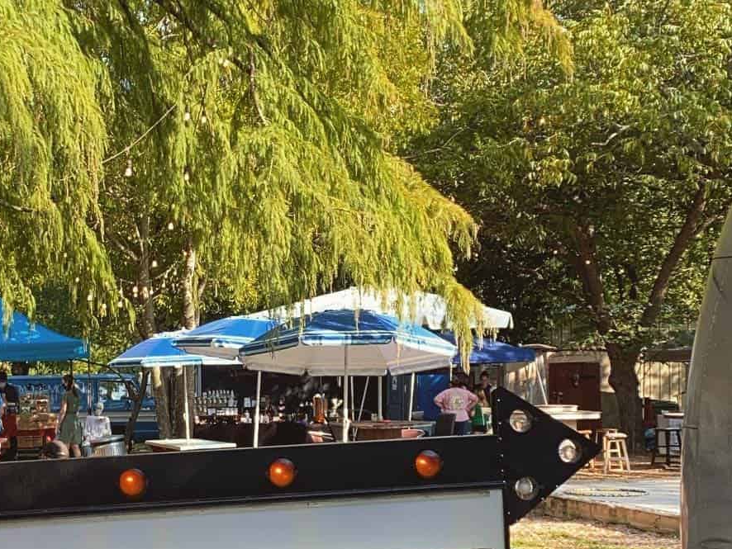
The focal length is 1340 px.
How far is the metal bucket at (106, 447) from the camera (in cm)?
1320.3
